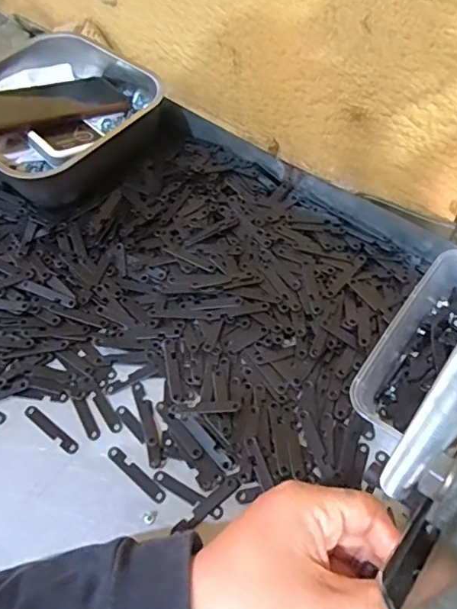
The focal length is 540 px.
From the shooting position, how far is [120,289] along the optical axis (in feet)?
1.478

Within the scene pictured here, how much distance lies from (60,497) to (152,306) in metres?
0.153

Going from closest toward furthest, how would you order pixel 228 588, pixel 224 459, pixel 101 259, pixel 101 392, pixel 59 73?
pixel 228 588 → pixel 224 459 → pixel 101 392 → pixel 101 259 → pixel 59 73

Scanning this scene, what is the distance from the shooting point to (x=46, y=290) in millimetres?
454

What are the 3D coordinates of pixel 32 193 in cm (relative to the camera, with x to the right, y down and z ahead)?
(-18.1, -10.4, 49.9)

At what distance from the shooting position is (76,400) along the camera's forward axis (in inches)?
15.96

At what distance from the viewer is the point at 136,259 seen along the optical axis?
0.464m

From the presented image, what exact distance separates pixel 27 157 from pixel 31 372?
0.206m

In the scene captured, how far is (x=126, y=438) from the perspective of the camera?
0.387 metres

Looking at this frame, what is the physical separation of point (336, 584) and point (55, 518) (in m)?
0.198

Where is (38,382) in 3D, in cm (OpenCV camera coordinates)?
(-14.3, 5.8, 41.7)

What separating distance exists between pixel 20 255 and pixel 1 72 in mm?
216

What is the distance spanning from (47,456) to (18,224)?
216 mm

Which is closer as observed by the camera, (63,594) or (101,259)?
(63,594)

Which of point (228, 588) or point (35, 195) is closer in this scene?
point (228, 588)

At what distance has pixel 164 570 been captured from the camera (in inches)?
10.30

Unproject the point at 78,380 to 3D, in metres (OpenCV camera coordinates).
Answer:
(-0.113, 0.056, 0.414)

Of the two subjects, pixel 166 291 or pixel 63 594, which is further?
pixel 166 291

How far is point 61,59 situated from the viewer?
575 mm

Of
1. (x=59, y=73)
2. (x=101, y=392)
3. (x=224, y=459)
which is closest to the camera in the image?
(x=224, y=459)

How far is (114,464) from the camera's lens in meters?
0.379

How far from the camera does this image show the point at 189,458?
0.373 m

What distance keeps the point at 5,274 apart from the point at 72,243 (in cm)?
6.0
